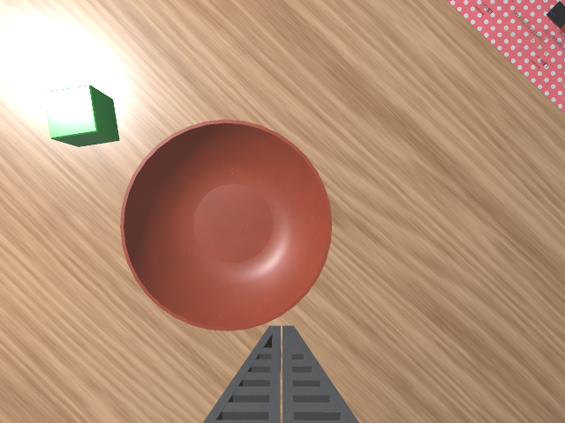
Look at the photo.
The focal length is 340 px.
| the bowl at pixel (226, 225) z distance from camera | 33.0 cm |
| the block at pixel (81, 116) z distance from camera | 29.2 cm |
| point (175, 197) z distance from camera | 32.2 cm |
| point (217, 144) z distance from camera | 30.9 cm |
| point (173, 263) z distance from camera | 31.8 cm |
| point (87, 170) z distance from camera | 33.4 cm |
